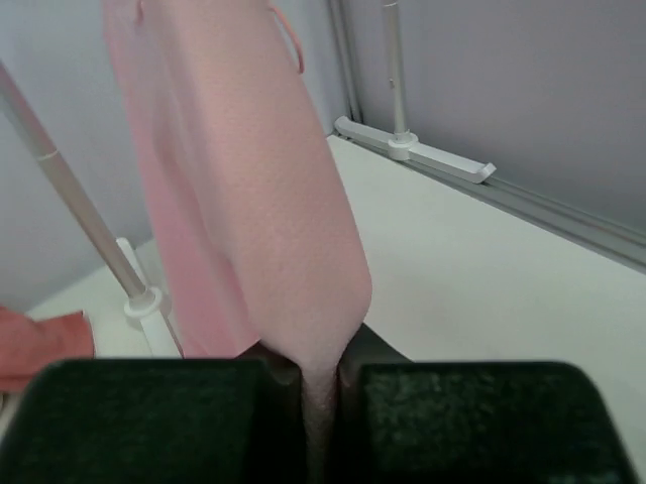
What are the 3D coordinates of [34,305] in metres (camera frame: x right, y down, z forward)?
(-0.478, 0.105, 0.645)

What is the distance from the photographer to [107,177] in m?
0.631

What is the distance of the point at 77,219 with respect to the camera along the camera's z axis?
443mm

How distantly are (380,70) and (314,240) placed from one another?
2.468 feet

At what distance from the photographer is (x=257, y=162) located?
94 mm

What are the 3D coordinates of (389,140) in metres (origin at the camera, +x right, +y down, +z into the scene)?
(0.122, -0.190, 0.736)

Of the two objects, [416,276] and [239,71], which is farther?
[416,276]

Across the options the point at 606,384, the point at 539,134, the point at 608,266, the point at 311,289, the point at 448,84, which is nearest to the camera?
the point at 311,289

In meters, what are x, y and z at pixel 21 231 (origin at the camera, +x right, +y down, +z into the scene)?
(-0.458, -0.015, 0.591)

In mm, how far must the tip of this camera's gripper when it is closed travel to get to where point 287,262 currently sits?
61

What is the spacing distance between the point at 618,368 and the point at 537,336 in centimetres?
7.1

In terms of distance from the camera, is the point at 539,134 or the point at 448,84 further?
the point at 448,84

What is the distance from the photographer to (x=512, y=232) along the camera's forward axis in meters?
0.518

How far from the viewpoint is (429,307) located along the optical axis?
0.462m

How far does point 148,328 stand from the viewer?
51.8 centimetres

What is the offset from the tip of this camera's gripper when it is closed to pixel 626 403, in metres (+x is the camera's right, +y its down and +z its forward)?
(0.269, 0.126, 0.192)

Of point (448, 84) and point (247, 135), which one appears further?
point (448, 84)

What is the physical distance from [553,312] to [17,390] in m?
0.627

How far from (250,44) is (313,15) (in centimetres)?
72.3

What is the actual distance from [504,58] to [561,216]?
0.235 metres

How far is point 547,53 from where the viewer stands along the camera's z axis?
49.7 centimetres

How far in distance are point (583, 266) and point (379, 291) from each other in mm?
241

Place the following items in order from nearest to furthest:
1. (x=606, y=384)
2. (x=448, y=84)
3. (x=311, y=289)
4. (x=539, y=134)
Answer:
(x=311, y=289), (x=606, y=384), (x=539, y=134), (x=448, y=84)

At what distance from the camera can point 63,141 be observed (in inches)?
22.60

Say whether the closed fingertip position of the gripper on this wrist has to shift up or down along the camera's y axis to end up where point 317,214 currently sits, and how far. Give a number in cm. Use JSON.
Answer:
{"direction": "up", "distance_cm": 2.4}

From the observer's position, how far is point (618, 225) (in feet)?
1.688

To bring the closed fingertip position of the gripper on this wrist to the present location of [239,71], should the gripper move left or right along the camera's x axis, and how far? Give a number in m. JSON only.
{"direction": "left", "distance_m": 0.019}
